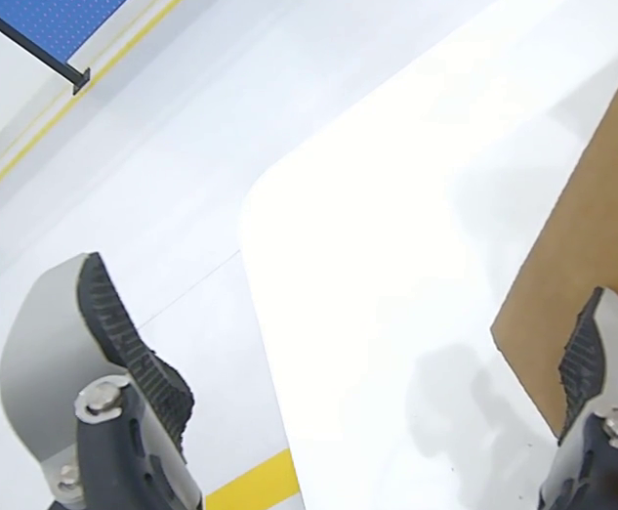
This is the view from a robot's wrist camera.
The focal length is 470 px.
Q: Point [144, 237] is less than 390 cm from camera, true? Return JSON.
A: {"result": true}
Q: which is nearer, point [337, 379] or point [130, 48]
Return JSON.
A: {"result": "point [337, 379]"}
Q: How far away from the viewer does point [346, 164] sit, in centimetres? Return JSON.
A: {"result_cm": 66}
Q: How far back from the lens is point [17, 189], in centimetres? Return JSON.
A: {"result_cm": 261}
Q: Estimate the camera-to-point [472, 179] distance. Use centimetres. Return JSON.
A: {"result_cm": 54}
